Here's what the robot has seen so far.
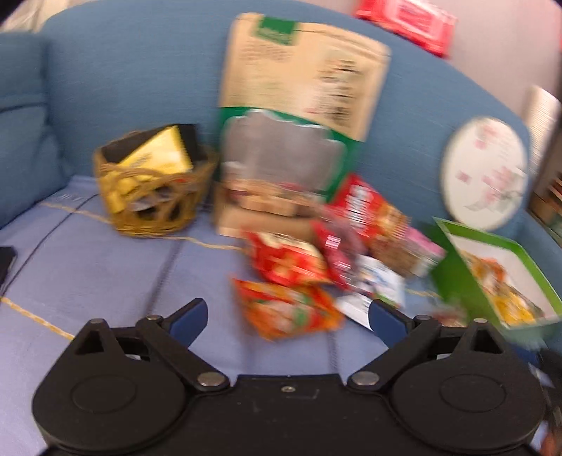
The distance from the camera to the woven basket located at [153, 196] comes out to 0.23 m.
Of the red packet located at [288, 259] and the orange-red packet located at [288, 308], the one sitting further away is the red packet.
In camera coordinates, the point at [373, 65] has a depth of 0.26 m.
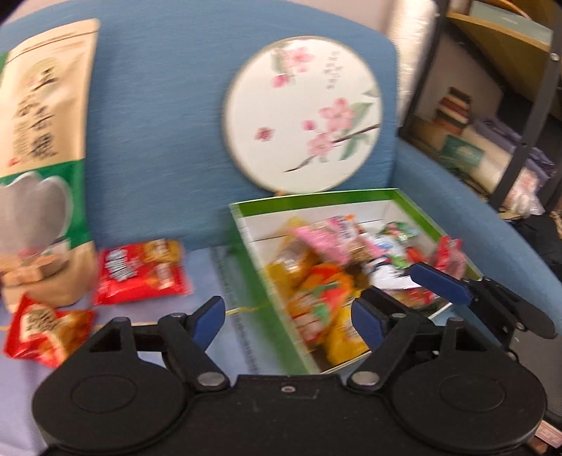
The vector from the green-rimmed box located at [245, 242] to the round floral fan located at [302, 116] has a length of 0.16 m.
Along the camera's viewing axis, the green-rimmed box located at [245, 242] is 0.25 m out.
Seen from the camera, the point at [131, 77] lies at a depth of 0.20 m.
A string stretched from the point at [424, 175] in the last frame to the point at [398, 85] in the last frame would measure 0.16 m.
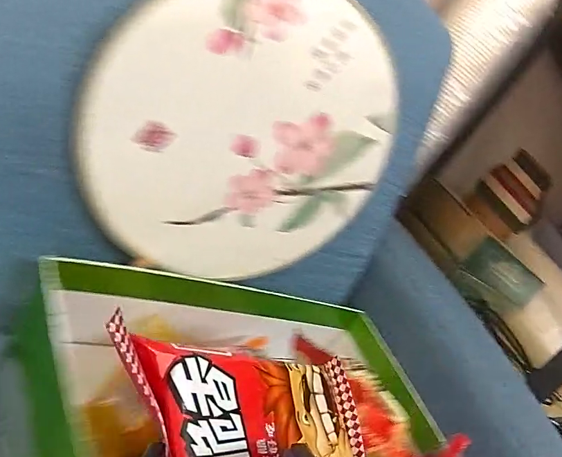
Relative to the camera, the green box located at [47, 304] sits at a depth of 0.24 m.
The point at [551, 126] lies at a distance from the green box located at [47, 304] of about 0.68 m.
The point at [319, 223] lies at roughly 0.36 m from the camera.
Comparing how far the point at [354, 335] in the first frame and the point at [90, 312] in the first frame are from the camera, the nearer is the point at [90, 312] in the first frame.
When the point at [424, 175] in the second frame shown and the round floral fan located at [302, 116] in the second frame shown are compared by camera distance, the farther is the point at [424, 175] in the second frame shown.
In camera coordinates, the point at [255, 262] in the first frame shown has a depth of 0.24 m.
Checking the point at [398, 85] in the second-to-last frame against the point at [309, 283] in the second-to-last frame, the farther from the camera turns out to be the point at [398, 85] in the second-to-last frame.
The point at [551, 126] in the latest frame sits 0.66 m from the camera.
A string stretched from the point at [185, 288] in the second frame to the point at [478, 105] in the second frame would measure 0.89 m.
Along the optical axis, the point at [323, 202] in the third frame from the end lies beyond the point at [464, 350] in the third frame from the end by 0.25 m.
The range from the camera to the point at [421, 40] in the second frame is 0.32 m.
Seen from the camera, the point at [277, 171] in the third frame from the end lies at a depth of 0.28 m.
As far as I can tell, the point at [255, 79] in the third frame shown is 0.28 m from the camera.
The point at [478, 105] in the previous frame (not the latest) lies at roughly 0.57 m from the camera.
